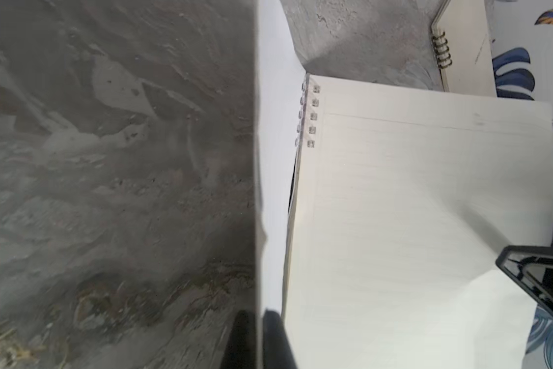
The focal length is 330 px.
### Tell me how far into the scene the page at pixel x=427, y=170 sits, measured from the camera. Use centimeters.
Its depth is about 23.0 cm.

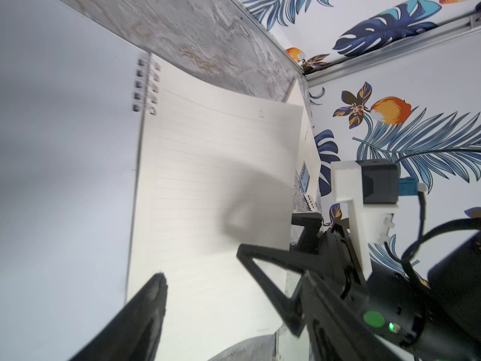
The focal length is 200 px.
### Tell me how far into the scene the page at pixel x=201, y=220 sits, measured from the camera. Use centimeters.
Its depth is about 21.4 cm.

